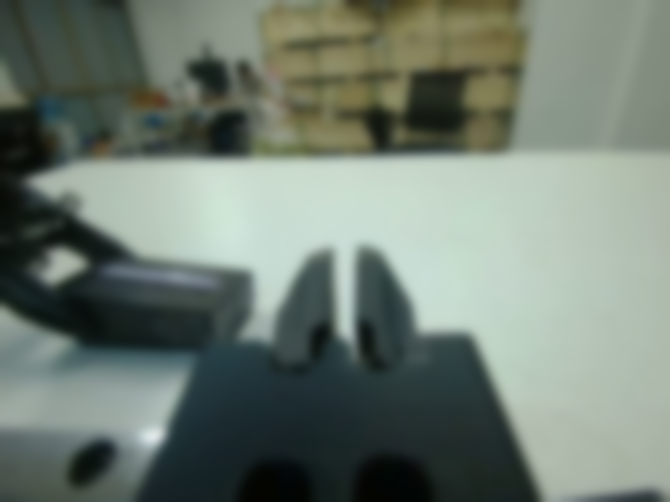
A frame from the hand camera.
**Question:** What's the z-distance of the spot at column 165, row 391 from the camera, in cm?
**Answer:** 17.4

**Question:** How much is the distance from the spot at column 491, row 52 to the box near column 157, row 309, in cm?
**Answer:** 271.0

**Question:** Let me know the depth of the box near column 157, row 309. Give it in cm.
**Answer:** 18.5

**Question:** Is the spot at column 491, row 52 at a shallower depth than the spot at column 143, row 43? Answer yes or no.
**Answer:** yes

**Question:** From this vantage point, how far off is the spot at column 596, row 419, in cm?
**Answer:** 14.5

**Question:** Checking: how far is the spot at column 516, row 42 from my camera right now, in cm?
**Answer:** 207.9

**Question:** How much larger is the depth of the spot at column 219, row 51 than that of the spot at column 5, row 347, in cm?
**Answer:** 345.8

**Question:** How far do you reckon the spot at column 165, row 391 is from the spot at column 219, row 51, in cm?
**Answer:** 460.4

